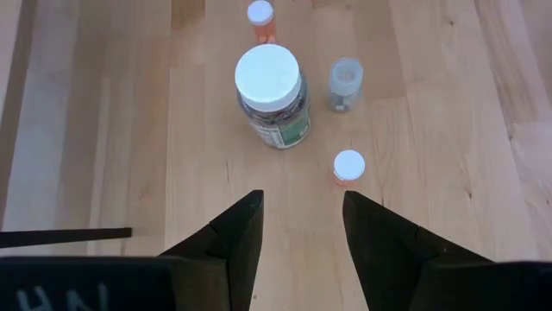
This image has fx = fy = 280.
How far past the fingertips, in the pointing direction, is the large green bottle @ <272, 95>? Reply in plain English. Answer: The forward offset of the large green bottle @ <272, 95> from the gripper's fingertips along the gripper's axis is 114 mm.
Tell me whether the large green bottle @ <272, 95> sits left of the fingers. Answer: Yes
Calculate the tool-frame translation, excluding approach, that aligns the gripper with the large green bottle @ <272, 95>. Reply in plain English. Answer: To line the gripper up with the large green bottle @ <272, 95> in its own frame, it should move 15 mm left and 29 mm up.
